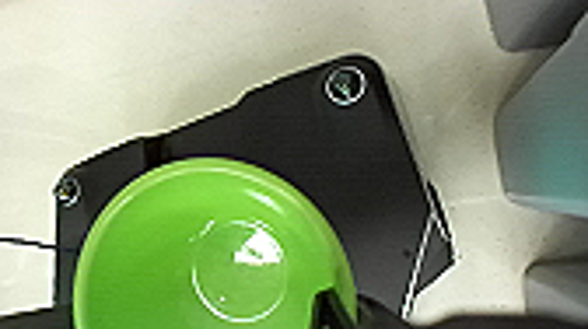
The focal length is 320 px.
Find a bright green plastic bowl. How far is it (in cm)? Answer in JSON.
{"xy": [211, 253], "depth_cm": 17.2}
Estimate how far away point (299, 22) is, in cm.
79.4
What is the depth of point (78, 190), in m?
0.59
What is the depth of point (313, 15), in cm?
81.9
